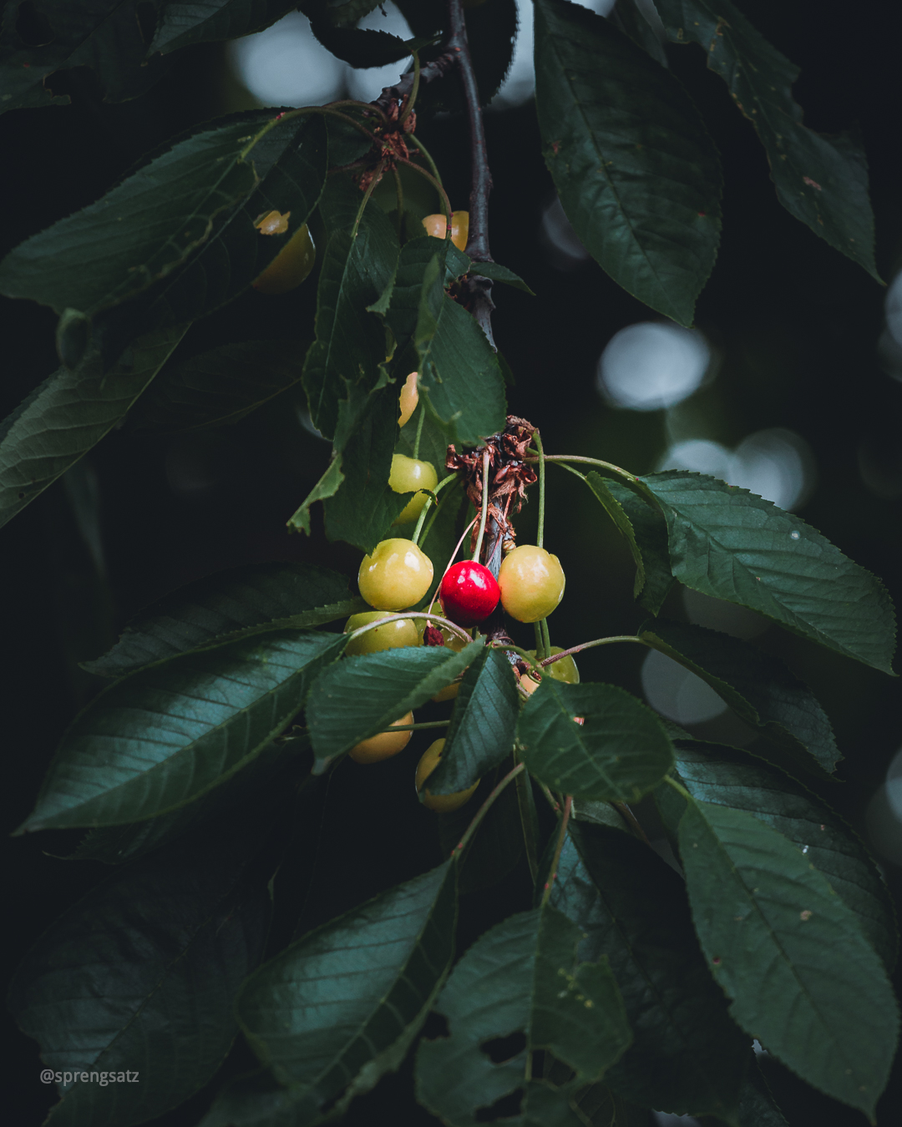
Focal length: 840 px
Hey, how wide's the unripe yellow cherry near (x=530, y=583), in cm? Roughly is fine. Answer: 2 cm
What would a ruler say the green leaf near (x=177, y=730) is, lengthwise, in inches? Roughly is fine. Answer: 3 in
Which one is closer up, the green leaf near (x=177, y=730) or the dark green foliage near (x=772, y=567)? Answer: the green leaf
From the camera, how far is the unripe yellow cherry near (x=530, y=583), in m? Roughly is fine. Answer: 0.23 m
